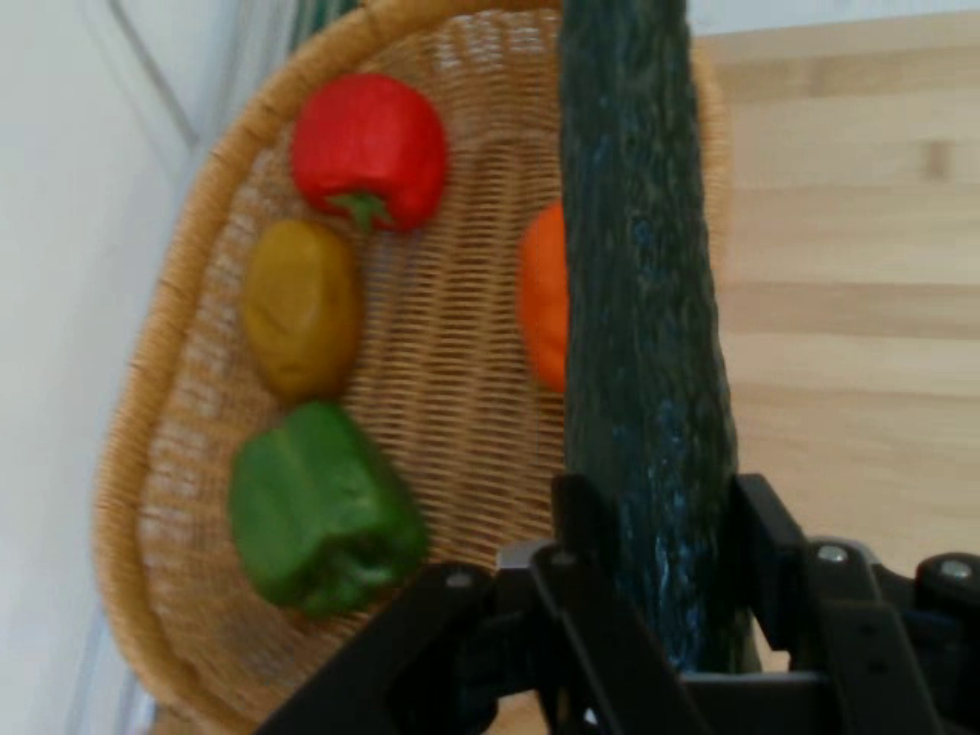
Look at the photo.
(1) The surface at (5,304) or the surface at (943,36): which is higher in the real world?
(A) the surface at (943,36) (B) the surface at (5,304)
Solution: (B) the surface at (5,304)
